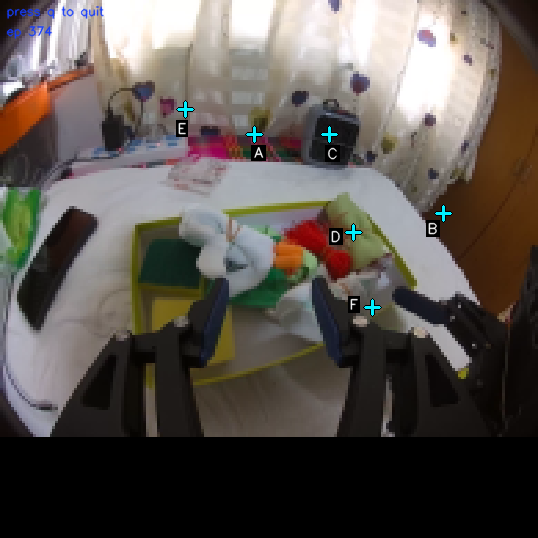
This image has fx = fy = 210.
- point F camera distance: 199mm
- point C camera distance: 366mm
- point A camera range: 475mm
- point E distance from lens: 376mm
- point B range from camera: 744mm
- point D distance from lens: 219mm
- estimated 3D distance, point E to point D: 417mm
